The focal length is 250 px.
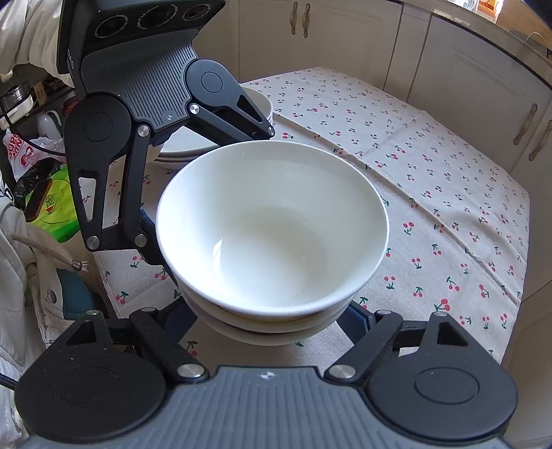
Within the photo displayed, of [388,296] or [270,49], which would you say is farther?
[270,49]

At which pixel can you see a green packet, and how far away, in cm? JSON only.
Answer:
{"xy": [52, 207], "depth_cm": 53.0}

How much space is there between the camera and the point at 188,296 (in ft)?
0.33

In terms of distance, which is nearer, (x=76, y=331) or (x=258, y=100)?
(x=76, y=331)

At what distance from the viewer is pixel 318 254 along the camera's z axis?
0.460ft

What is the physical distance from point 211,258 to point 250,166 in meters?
0.06

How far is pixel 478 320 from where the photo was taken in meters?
0.17

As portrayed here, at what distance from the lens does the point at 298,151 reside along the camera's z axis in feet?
0.47

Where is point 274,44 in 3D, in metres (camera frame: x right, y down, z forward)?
(0.028, -0.789, 0.840)

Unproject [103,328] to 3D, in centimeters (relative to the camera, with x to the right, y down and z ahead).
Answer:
(-5.8, 3.2, 7.3)

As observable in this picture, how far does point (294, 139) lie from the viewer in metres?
0.32

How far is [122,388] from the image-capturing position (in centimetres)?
4.4

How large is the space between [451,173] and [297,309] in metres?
0.36

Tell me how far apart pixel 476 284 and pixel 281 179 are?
22.3 cm

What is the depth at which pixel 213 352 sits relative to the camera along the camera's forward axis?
0.16 metres

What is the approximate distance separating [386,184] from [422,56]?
1.875 ft

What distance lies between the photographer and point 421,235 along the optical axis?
229 millimetres

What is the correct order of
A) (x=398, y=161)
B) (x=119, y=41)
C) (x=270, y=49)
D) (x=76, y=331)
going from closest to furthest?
(x=76, y=331), (x=119, y=41), (x=398, y=161), (x=270, y=49)
